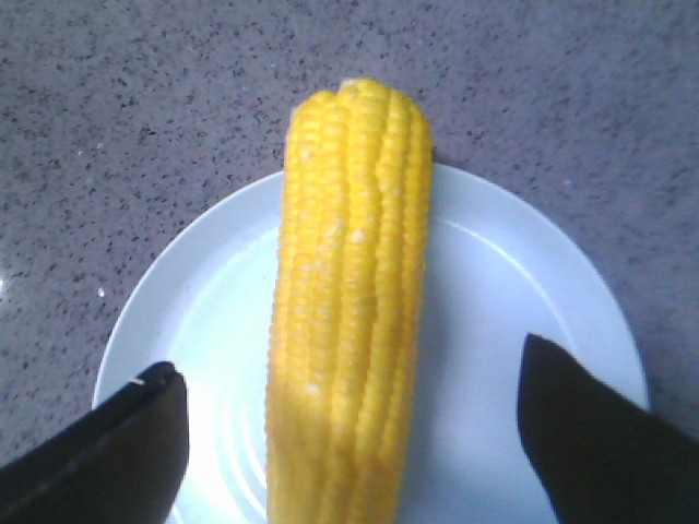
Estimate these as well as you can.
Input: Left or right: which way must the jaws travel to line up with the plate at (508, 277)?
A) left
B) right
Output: B
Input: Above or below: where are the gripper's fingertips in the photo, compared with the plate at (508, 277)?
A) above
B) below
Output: B
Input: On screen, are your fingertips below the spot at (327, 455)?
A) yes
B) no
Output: B
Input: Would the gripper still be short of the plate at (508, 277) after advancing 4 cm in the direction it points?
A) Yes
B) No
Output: A
